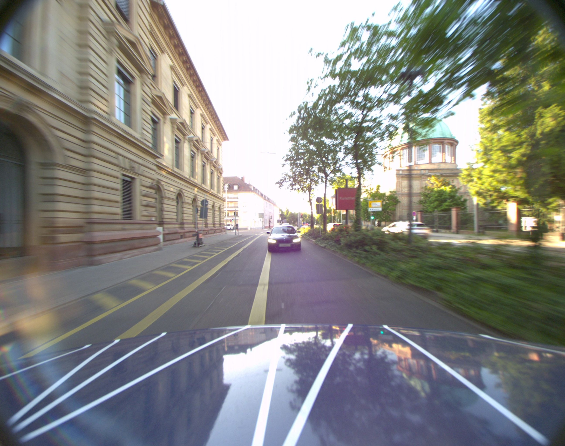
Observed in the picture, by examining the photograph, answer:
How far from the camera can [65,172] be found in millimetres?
6836

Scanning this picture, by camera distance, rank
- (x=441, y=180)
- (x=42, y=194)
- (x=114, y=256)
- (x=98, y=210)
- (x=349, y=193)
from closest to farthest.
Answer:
(x=42, y=194)
(x=98, y=210)
(x=114, y=256)
(x=349, y=193)
(x=441, y=180)

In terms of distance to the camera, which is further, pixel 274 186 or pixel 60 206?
pixel 274 186

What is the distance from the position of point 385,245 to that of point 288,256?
15.2 feet

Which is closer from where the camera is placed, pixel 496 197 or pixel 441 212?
pixel 496 197

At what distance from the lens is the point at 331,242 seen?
11886 mm

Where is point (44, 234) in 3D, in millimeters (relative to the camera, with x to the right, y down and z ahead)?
(-7826, 313, 6491)

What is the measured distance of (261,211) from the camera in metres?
69.8

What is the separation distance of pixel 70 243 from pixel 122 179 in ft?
12.6

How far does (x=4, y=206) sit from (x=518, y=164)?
26004mm

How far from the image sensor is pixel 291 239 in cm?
1124

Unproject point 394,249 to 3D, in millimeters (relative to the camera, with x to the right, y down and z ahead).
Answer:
(3458, 748, 6187)

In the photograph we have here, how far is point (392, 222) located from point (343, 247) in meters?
32.1

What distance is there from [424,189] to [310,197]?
25621 millimetres

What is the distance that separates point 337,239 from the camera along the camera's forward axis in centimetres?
1079

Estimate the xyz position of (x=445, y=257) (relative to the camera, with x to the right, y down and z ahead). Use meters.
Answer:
(4.35, 0.87, 5.34)

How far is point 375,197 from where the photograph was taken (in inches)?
1412

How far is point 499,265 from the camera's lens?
4.09 meters

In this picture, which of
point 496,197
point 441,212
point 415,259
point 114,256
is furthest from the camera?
point 441,212

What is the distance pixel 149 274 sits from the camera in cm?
735

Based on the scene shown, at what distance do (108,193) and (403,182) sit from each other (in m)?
38.7

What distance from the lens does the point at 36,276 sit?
248 inches

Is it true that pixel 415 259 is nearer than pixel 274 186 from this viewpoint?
Yes
